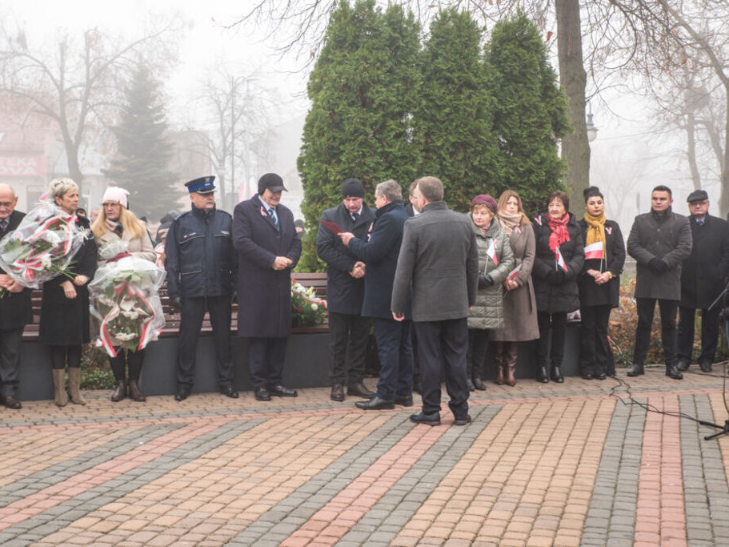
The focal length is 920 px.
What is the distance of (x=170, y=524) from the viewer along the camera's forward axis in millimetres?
5130

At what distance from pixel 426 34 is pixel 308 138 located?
190 cm

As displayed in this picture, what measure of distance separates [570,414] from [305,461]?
2.87 metres

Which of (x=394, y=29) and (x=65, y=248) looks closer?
(x=65, y=248)

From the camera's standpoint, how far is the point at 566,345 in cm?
1059

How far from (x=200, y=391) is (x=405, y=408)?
2234 mm

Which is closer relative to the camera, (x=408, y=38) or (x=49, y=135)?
(x=408, y=38)

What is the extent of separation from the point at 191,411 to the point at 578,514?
4.18 meters

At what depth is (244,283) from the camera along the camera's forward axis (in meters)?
9.01

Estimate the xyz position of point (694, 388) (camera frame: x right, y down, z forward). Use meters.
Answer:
(3.49, 1.21, 9.69)

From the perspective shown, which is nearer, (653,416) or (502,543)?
(502,543)

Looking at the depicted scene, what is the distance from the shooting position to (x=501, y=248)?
962 centimetres

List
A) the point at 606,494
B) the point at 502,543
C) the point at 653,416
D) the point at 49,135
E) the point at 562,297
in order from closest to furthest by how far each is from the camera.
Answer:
the point at 502,543 < the point at 606,494 < the point at 653,416 < the point at 562,297 < the point at 49,135

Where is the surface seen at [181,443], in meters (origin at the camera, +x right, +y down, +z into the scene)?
(-1.42, 1.32, 7.11)

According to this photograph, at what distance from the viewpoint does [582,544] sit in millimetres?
4846

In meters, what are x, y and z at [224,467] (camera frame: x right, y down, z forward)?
(-0.98, 1.36, 6.41)

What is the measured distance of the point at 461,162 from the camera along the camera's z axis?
10.6 meters

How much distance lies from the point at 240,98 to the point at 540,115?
45.3 meters

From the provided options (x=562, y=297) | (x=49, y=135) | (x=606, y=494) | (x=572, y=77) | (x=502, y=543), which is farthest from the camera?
(x=49, y=135)

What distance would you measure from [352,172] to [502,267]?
2.11 m

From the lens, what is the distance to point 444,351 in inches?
309

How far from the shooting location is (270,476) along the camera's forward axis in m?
6.17

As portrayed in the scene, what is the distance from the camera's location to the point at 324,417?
810cm
